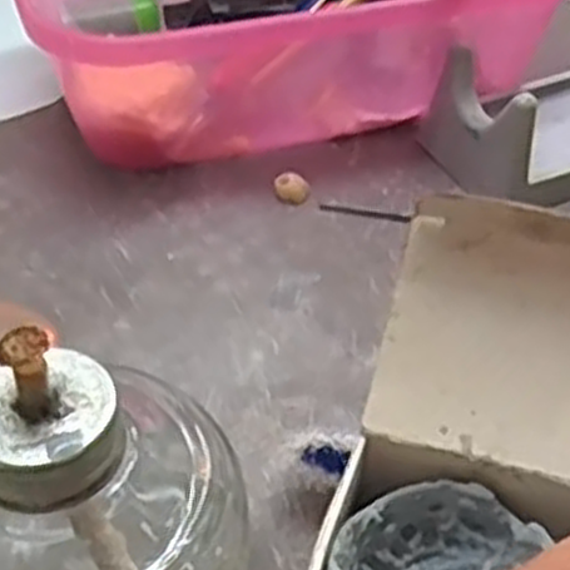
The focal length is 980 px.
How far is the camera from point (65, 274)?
304mm

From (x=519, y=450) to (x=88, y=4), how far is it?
0.783 feet

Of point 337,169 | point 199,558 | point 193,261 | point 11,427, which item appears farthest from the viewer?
point 337,169

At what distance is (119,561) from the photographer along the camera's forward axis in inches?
7.47

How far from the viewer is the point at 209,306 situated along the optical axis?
29.5cm

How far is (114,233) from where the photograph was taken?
0.318m

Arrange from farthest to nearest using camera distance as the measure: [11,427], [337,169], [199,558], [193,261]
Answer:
[337,169] > [193,261] > [199,558] > [11,427]

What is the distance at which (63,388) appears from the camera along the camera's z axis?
0.607 ft

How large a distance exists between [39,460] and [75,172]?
0.183 m

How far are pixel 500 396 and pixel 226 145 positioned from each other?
6.41 inches

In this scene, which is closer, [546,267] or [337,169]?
[546,267]

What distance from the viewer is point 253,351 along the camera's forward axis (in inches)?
11.15

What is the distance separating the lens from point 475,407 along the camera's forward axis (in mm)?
218

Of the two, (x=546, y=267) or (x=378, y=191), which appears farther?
(x=378, y=191)

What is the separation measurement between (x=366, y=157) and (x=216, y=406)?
12.5cm

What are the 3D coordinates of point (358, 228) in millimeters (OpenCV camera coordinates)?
(24, -19, 323)

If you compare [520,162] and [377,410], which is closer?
[377,410]

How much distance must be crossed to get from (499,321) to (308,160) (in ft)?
0.463

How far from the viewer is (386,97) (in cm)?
36.4

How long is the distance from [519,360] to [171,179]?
16.1cm

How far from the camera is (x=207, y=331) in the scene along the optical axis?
0.947ft

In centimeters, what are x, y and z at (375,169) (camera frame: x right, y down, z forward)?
(3.2, -4.1, 34.6)

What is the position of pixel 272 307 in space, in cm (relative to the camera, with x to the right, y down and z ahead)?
(-0.4, 0.7, 29.6)
